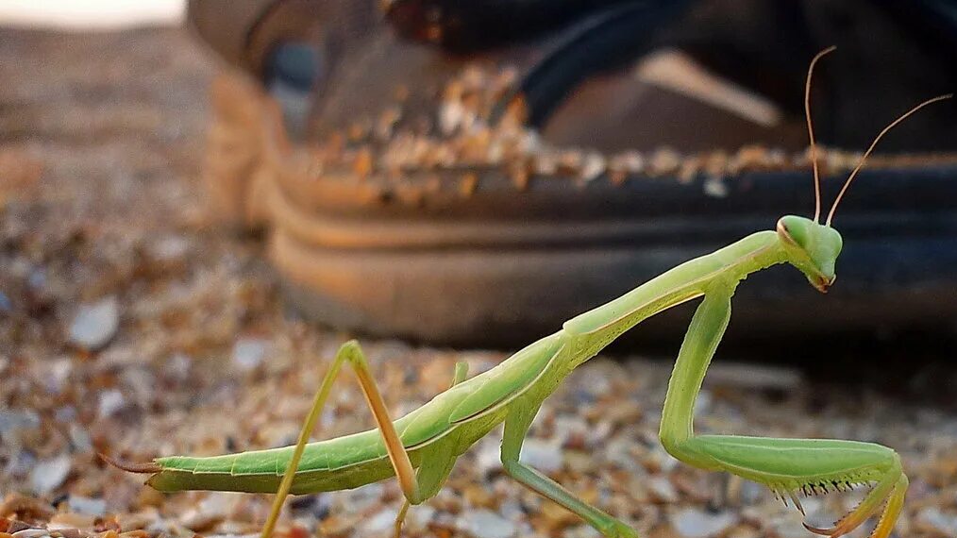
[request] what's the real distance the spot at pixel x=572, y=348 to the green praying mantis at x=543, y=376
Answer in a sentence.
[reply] It comes to 0.004 meters.
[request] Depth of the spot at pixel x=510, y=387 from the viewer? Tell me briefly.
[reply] 0.109 meters.
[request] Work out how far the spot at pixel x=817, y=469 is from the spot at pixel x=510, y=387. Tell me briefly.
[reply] 0.027 meters
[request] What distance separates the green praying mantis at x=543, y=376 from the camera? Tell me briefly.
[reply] Somewhere near 0.108 meters.
